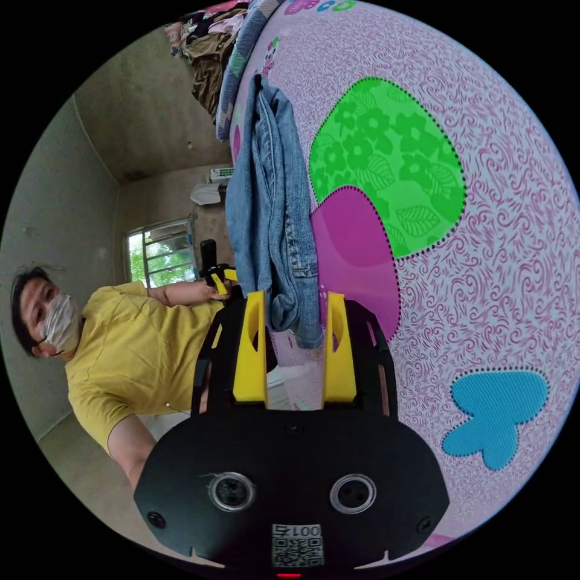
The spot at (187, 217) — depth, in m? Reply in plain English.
Along the camera's viewing axis, the spot at (187, 217) is 2.159 m out.
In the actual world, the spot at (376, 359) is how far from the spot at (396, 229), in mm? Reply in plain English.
In the real scene, the spot at (376, 359) and the spot at (396, 229) are separated by 95 mm, point to point.
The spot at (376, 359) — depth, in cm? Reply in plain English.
The spot at (376, 359) has a depth from the camera of 7.3 cm.
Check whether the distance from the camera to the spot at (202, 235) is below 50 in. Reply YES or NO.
NO
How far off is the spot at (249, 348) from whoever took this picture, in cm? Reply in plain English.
The depth of the spot at (249, 348) is 7.8 cm.
